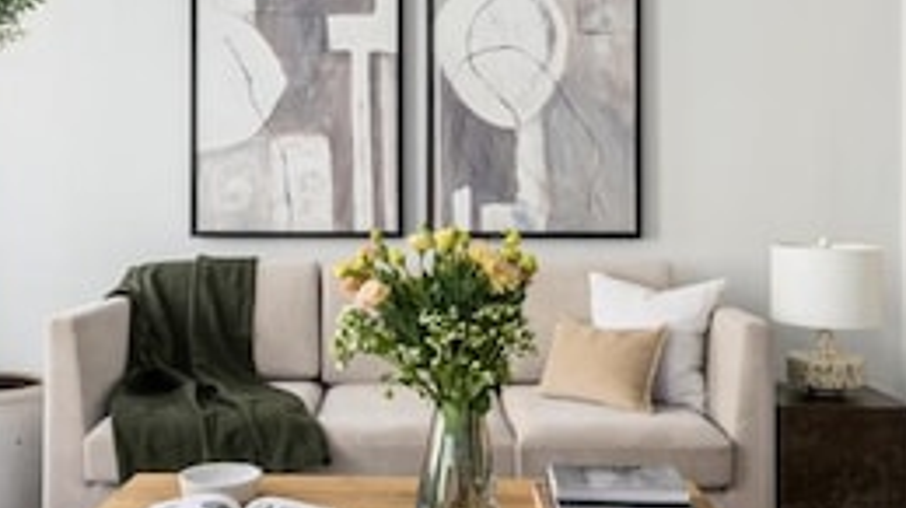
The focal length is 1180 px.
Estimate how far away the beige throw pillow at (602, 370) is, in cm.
366.4
